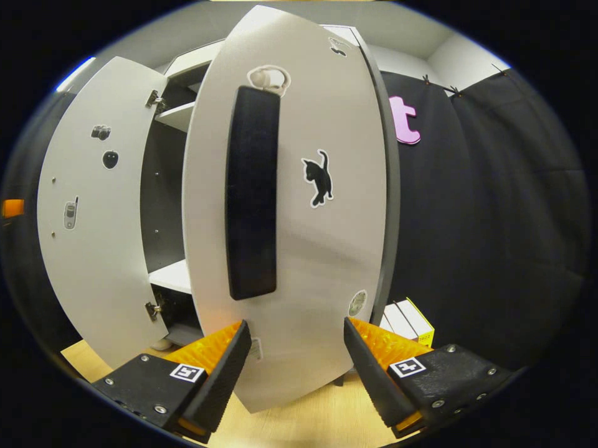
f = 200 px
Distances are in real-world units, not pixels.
(1) Let me check the distance from the spot at pixel 170,345 to the spot at pixel 179,341.
Solution: 4.7 inches
(2) Let me check the distance from the spot at pixel 180,309 to the spot at pixel 380,252.
Solution: 23.0 inches
(3) Let me check the distance from the spot at pixel 356,308 to the spot at pixel 358,315.
Solution: 0.8 inches
(4) How far is the spot at pixel 358,315 from where the picture was taken?
Solution: 10.3 inches
(5) What is the depth value of the spot at pixel 447,168?
Solution: 26.2 inches
(6) The spot at pixel 380,252 is how far from the camera?
Solution: 10.9 inches
(7) What distance is the spot at pixel 170,345 from the camera at?
Solution: 16.2 inches
